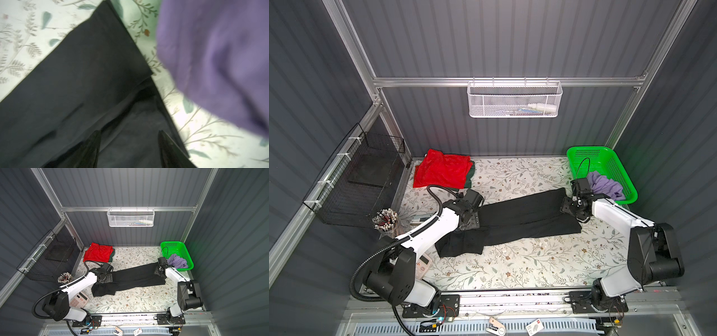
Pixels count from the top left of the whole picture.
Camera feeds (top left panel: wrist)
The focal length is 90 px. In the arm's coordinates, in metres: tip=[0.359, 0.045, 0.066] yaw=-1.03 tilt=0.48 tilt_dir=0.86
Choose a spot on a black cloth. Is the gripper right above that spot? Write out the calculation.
Black cloth: pixel (87, 73)
Spot straight below the gripper: (134, 115)
Offset right in the picture ≈ -0.079 m
Offset up in the picture ≈ 0.063 m
Picture right, in the arm's axes = (cos(yaw), sin(yaw)) = (cos(-1.03), sin(-1.03)) = (0.515, -0.857)
Picture up, in the arm's axes = (-sin(yaw), cos(yaw)) = (0.857, 0.515)
Move = offset right × picture right + offset up × picture up = -0.079 × (0.515, -0.857) + 0.063 × (0.857, 0.515) = (0.013, 0.100) m
Goal = tip + move = (0.359, 0.045) + (0.013, 0.100) = (0.372, 0.145) m
Length of the move = √(0.013² + 0.100²) = 0.101 m
Lined up (within 0.02 m)? 0.101 ≥ 0.02, so no
